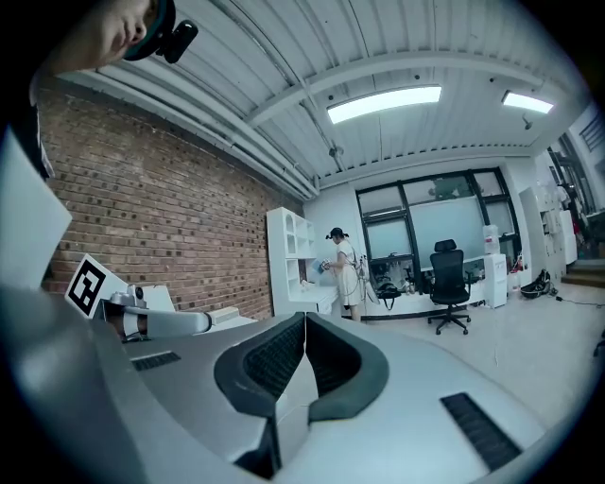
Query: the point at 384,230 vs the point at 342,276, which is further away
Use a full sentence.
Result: From the camera's viewpoint, the farther of the point at 384,230 and the point at 342,276 is the point at 384,230.
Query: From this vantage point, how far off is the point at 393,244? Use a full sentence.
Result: In camera coordinates, the point at 393,244 has a depth of 2.61 m.
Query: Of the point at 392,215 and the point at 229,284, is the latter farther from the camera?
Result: nope
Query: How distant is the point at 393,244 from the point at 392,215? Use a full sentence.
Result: The distance from the point at 392,215 to the point at 393,244 is 0.60 m.
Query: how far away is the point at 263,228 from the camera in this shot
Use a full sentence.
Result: In this image, the depth of the point at 263,228 is roughly 1.90 m.
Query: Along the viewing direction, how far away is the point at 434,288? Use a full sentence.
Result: The picture puts the point at 434,288 at a depth of 1.68 m.
